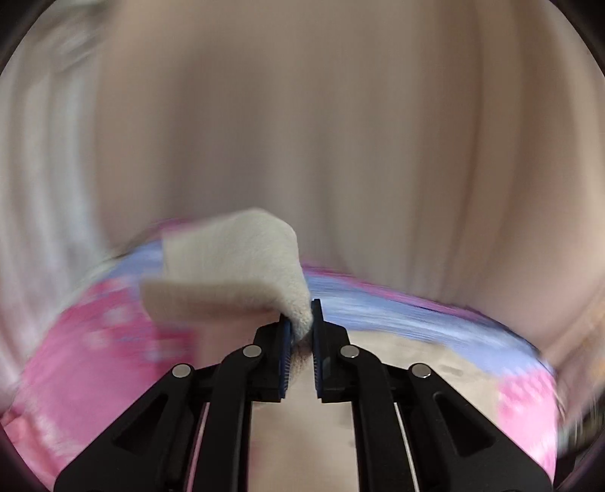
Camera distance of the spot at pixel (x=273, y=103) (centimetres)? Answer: 29.3cm
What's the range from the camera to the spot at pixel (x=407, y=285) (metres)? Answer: 0.508m
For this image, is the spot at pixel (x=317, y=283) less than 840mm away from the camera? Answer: Yes
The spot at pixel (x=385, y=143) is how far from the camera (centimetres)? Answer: 29.5cm
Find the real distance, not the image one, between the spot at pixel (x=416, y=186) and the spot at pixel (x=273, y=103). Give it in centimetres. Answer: 25.2cm
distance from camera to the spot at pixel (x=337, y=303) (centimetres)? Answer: 44.2cm
